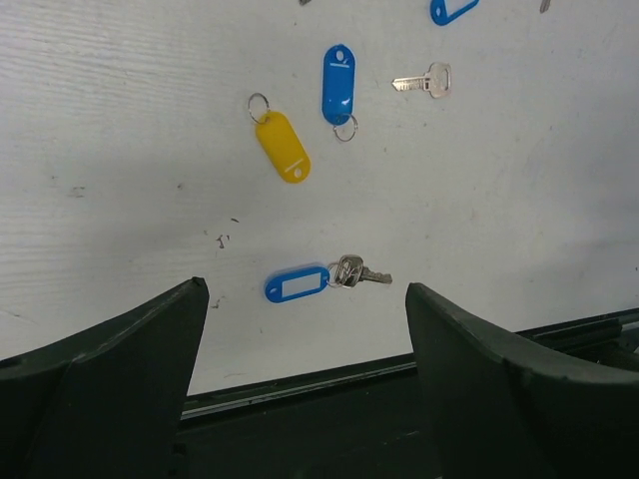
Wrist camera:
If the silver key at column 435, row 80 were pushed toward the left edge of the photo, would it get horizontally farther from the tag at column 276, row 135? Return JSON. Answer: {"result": "no"}
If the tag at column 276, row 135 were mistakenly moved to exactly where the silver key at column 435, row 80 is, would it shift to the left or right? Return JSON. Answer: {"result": "right"}
